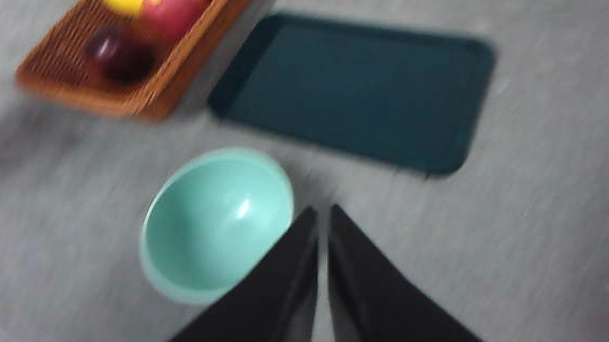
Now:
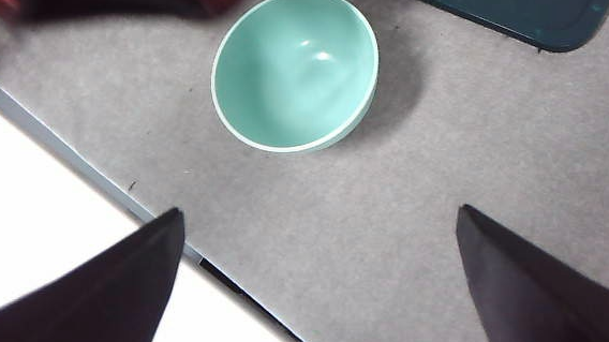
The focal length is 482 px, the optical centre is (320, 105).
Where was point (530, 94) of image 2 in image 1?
[425, 215]
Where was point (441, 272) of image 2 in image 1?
out of view
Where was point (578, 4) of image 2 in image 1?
[448, 138]
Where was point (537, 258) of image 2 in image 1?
on the gripper
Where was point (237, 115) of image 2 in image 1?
[167, 272]
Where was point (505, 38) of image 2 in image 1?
[399, 170]
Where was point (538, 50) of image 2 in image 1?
[426, 177]
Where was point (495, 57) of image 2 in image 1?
[393, 188]
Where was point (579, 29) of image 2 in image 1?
[452, 157]
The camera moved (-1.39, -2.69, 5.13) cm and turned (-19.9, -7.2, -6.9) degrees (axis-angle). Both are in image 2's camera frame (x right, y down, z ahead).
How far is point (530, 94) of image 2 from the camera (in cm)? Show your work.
Match in image 1: (425, 215)
Lens distortion: small
With the camera's turn undone = (425, 215) rotated by (19.9, 7.2, 6.9) degrees = (484, 62)
Shift in x = 484 − 530 = -46 px
Pixels from centre = 484 − 320 = 164 px
Depth = (focal length × move right − pixels from centre × move ahead) / shift = (482 × (-1.39) − 164 × 5.13) / (-46) = (-669.98 − 841.32) / (-46) = -1511.3 / (-46) = 32.9 cm
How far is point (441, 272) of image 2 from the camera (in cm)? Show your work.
Match in image 1: out of view, so can't triangulate
Depth by eye ≈ 31.1 cm
